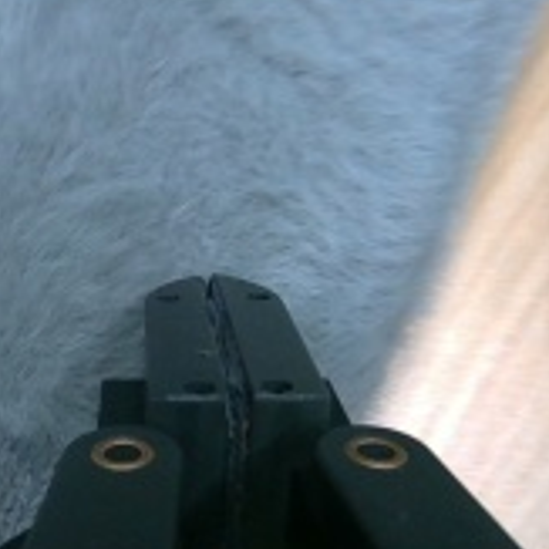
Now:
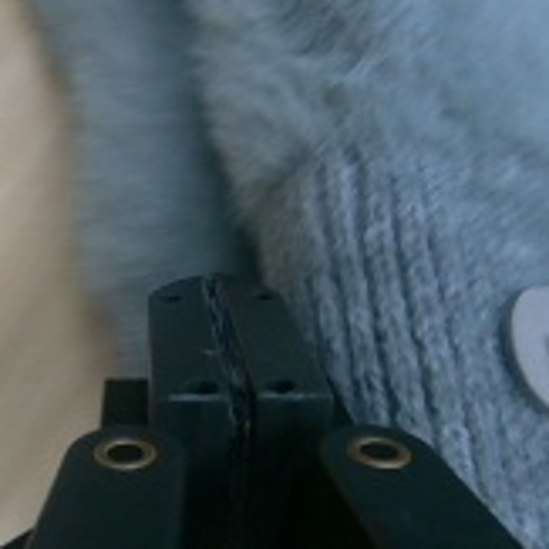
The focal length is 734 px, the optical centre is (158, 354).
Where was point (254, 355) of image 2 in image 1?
on the gripper
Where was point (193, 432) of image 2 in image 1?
on the gripper
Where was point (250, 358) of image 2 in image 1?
on the gripper
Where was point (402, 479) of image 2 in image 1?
on the gripper
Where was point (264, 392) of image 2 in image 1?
on the gripper
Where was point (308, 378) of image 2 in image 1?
on the gripper
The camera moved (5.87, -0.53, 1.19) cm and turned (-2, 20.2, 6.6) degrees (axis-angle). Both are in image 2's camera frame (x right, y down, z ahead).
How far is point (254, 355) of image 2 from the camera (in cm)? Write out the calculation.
Same point in image 1: it moves with the camera, so can't triangulate
Estimated depth: about 9.3 cm
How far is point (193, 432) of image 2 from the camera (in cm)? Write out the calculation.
Same point in image 1: it moves with the camera, so can't triangulate
Estimated depth: about 8.6 cm
